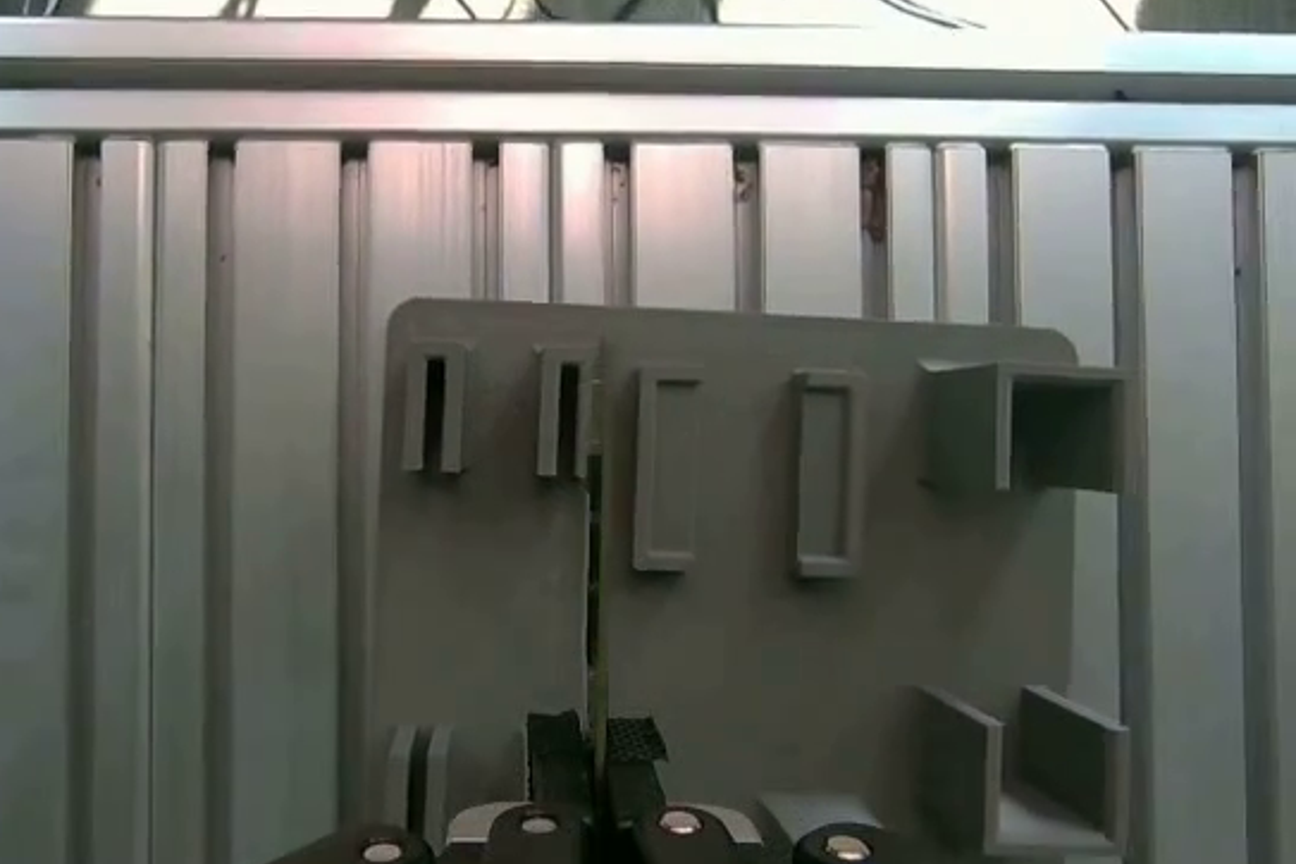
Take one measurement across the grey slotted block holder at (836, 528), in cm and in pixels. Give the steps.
Real size ≈ 20.5 cm
Opposite edges: (379, 560), (1070, 593)
Size in the image = √((1070 - 379)² + (593 - 560)²) = 692 px
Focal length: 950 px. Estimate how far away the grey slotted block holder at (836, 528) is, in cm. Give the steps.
Depth = focal length · real size / size in the image = 950 · 20.5 / 692 = 28.1 cm
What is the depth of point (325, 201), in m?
0.285
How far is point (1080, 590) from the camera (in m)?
0.286
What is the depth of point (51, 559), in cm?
27.7
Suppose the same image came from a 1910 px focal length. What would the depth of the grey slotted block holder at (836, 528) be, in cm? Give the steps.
Depth = focal length · real size / size in the image = 1910 · 20.5 / 692 = 56.6 cm
